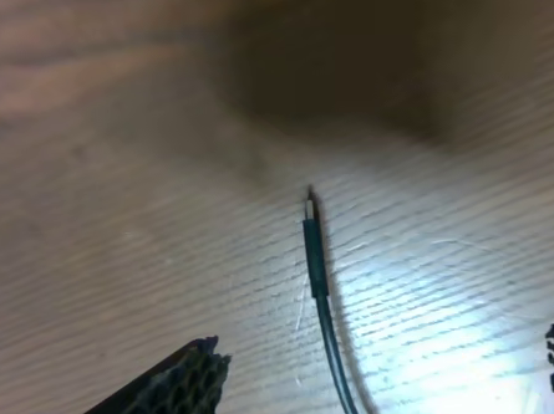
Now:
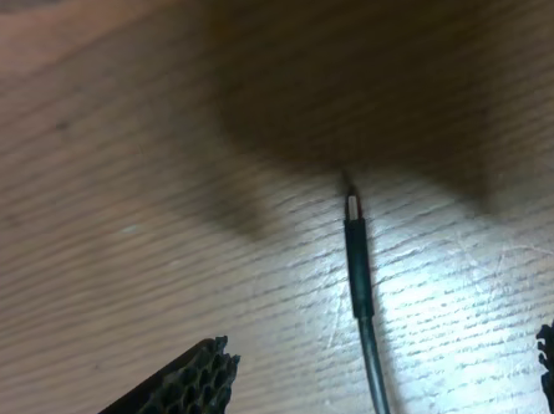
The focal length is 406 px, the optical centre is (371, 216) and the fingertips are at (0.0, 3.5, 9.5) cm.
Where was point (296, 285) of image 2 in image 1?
[268, 277]
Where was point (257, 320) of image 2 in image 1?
[236, 308]
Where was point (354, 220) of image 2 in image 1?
[309, 220]
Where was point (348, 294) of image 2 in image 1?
[310, 284]
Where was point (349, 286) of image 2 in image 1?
[311, 277]
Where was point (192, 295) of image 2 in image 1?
[183, 288]
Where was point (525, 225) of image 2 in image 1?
[448, 222]
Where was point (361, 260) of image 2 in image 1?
[318, 253]
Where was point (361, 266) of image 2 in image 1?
[318, 258]
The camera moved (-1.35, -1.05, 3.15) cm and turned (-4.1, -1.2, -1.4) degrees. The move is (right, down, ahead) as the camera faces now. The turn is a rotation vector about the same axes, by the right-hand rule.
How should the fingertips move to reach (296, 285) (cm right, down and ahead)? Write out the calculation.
In image 1: (268, 277)
Lens distortion: small
Corrected for the turn = (268, 277) rotated by (4.1, 1.2, 1.4) degrees = (277, 245)
Parallax in y = 245 - 285 = -40 px
Pixels from centre = 245 - 216 = 29 px
Depth = (focal length · move down - pixels from centre · move ahead) / parallax = (406 · (-1.05) - 29 · 3.15) / (-40) = (-426.3 - 91.35) / (-40) = -517.65 / (-40) = 12.9 cm
Right of the camera = (x - centre x) · depth / focal length = (296 - 371) · 12.9 / 406 = -2.4 cm
Down from the camera = (y - centre y) · depth / focal length = (285 - 216) · 12.9 / 406 = 2.2 cm
From the fingertips = (right, down, depth) - fingertips = (-2.4, 2.2, 12.9) - (0.0, 3.5, 9.5) = (-2.4, -1.3, 3.4) cm
If I closed now, would that point be between the fingertips? no
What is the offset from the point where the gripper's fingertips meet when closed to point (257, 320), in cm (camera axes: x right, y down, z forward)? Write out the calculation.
In image 1: (236, 308)
Lens distortion: small
Corrected for the turn = (236, 308) rotated by (4.1, 1.2, 1.4) degrees = (245, 274)
Parallax in y = 274 - 320 = -46 px
Pixels from centre = 274 - 216 = 58 px
Depth = (focal length · move down - pixels from centre · move ahead) / parallax = (406 · (-1.05) - 58 · 3.15) / (-46) = (-426.3 - 182.7) / (-46) = -609 / (-46) = 13.2 cm
Right of the camera = (x - centre x) · depth / focal length = (257 - 371) · 13.2 / 406 = -3.7 cm
Down from the camera = (y - centre y) · depth / focal length = (320 - 216) · 13.2 / 406 = 3.4 cm
From the fingertips = (right, down, depth) - fingertips = (-3.7, 3.4, 13.2) - (0.0, 3.5, 9.5) = (-3.7, -0.1, 3.7) cm
If I closed now, would that point be between the fingertips? no
